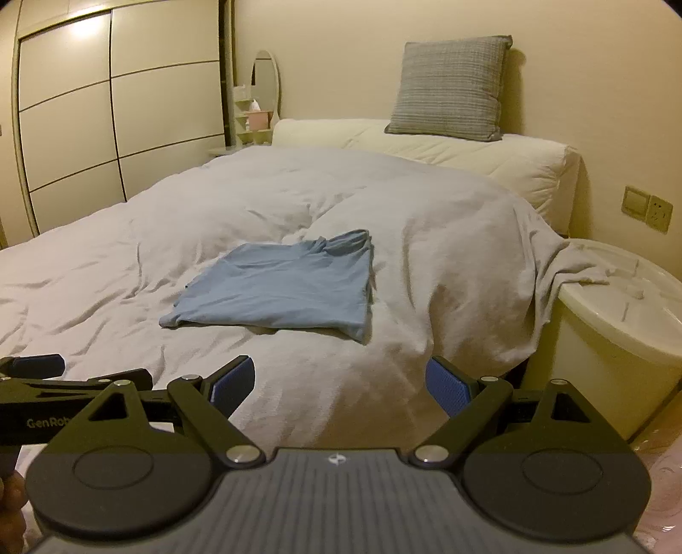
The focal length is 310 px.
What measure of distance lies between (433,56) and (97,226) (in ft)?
4.347

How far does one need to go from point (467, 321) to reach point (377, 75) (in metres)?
1.230

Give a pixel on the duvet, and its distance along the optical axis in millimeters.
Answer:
(426, 238), 521 millimeters

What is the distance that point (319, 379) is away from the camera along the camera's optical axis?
0.335 metres

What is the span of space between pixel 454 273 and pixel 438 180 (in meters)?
0.349

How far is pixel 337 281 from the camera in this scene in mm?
481

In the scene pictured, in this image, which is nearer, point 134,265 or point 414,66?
point 134,265

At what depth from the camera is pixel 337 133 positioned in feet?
4.099

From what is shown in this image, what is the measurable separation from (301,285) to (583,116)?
0.961 metres

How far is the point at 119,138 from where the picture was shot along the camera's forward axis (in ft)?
5.652

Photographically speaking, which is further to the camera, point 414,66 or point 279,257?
point 414,66

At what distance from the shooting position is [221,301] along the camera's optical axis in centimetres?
45.3

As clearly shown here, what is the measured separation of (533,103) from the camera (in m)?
0.745

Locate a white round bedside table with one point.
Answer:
[617, 320]

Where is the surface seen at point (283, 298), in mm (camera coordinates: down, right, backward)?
(10, -77, -447)

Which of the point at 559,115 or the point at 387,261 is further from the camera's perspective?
the point at 559,115

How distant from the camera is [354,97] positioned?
4.351 ft

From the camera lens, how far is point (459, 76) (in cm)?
78.5

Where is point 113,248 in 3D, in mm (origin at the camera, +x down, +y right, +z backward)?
(-122, -639, -739)
